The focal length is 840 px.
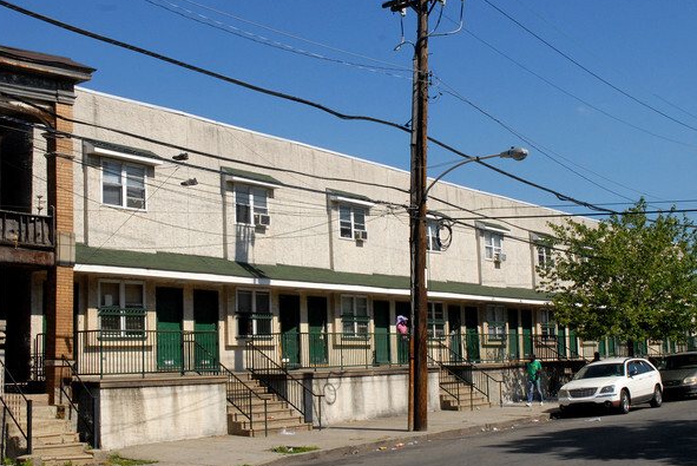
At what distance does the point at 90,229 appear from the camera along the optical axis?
19738 millimetres

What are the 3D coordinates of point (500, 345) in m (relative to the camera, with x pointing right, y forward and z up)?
(6.09, 33.50, -4.49)

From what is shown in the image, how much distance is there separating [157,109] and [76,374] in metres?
7.74

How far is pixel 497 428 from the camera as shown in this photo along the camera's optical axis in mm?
21326

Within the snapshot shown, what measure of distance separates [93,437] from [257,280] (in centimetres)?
704

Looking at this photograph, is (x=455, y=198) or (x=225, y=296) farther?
(x=455, y=198)

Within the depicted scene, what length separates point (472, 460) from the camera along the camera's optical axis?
44.5ft

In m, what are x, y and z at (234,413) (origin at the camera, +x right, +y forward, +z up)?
(-2.68, 19.66, -4.23)

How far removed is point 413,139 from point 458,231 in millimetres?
13803

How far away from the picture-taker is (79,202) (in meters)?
19.6

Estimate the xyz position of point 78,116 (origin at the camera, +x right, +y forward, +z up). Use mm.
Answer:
(-6367, 19818, 2753)

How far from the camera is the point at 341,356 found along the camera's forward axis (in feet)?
77.0

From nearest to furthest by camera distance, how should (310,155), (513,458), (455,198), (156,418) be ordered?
(513,458), (156,418), (310,155), (455,198)

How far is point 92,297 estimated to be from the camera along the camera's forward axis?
1985 centimetres

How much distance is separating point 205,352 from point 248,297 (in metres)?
3.49

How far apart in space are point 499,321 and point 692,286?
8149 mm

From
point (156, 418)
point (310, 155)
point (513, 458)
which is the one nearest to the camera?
point (513, 458)

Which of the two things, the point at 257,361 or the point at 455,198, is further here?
the point at 455,198

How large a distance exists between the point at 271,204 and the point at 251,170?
1.19 m

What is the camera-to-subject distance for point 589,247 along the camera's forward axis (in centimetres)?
3177

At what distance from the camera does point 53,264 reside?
1742 centimetres

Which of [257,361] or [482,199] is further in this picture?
[482,199]

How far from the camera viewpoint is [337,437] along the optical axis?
61.7ft
